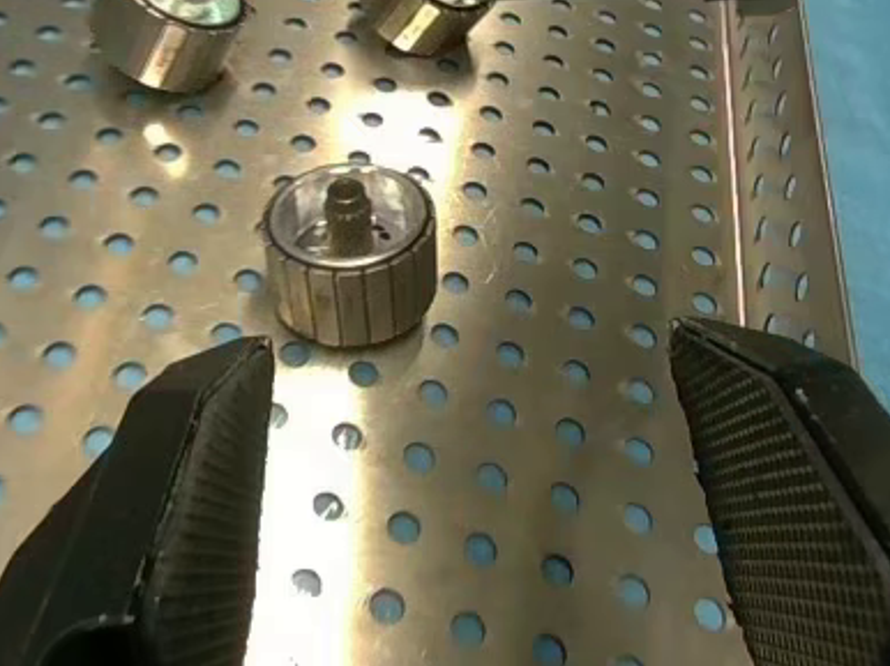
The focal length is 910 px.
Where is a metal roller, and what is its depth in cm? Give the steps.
Location: (347, 229)
Edge pixels: (268, 255), (434, 255)
Size in pixels = 434 - 268 = 166 px
Actual size ≈ 3.3 cm
Distance = focal length * actual size / size in pixels = 910 * 3.3 / 166 = 18.1 cm
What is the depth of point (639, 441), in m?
0.192
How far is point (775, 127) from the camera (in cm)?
25.4
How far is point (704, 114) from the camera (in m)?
0.266
